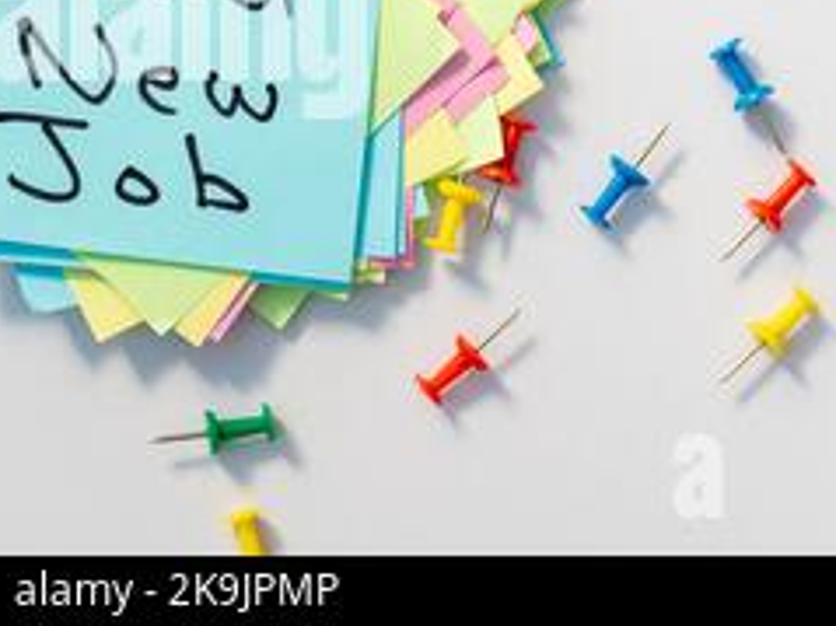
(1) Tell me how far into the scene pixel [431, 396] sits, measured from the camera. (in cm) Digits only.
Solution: 46.3
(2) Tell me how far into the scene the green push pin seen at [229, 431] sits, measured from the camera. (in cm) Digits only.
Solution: 46.4
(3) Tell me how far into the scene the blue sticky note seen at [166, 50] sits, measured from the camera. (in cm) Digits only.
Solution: 45.9
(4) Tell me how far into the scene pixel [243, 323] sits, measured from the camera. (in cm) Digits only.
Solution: 46.7
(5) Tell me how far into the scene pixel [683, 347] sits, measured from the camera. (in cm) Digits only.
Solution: 46.3
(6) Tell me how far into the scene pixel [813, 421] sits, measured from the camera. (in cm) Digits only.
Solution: 46.3
